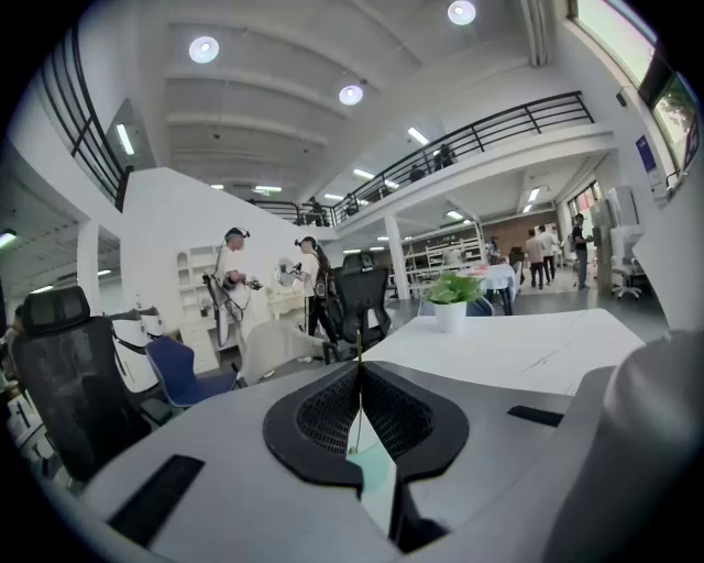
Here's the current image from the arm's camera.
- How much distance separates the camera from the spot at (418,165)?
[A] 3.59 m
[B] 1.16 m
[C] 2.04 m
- [A] 3.59 m
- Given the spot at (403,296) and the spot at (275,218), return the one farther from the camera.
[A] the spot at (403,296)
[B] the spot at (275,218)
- [A] the spot at (403,296)
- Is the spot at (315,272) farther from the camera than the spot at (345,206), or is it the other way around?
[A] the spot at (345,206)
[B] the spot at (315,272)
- [A] the spot at (345,206)
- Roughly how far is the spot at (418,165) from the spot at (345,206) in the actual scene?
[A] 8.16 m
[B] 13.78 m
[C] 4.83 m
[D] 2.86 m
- [D] 2.86 m
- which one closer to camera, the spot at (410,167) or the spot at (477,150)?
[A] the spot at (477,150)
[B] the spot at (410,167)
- [A] the spot at (477,150)
